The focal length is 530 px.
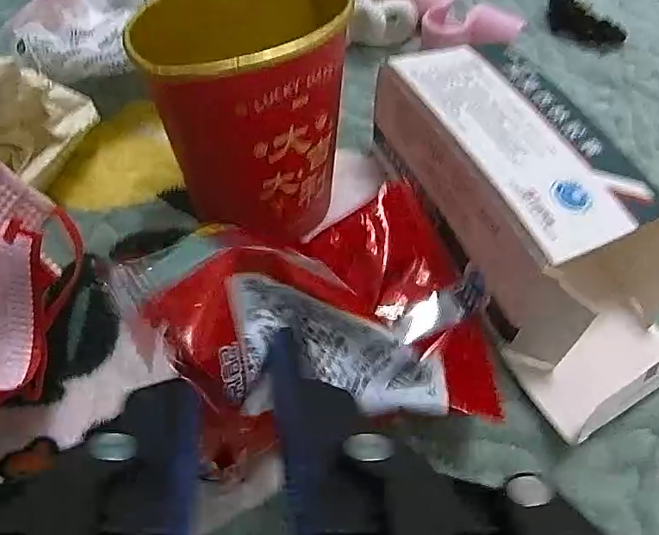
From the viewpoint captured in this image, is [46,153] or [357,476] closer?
[357,476]

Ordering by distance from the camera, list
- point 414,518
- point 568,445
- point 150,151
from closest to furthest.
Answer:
point 414,518 < point 568,445 < point 150,151

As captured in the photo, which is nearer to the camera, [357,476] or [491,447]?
[357,476]

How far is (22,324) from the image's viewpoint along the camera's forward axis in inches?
5.22

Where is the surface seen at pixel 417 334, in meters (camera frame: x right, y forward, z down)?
(0.026, 0.153, 0.019)

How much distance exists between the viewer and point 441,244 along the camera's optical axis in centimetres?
17.1

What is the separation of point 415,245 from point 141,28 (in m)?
0.109

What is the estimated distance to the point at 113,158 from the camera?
21.4cm

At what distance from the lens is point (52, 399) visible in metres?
0.159

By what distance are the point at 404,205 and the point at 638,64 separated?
18.8 centimetres

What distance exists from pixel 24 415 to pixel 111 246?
0.235 feet

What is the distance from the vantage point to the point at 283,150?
0.488ft

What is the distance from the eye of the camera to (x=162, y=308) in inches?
3.97

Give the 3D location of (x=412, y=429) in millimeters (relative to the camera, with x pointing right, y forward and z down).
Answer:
(25, 148, 47)

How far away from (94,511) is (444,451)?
105 mm

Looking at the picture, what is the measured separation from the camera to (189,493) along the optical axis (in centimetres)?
7.5

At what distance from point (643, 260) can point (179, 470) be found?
149mm

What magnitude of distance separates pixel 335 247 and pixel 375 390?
0.056 metres

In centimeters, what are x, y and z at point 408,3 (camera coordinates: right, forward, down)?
(4.5, 24.6, -13.2)

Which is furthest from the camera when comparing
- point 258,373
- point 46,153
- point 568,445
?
point 46,153

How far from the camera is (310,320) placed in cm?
11.9

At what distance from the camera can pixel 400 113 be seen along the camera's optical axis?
0.595 ft

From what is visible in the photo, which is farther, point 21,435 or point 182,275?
point 21,435
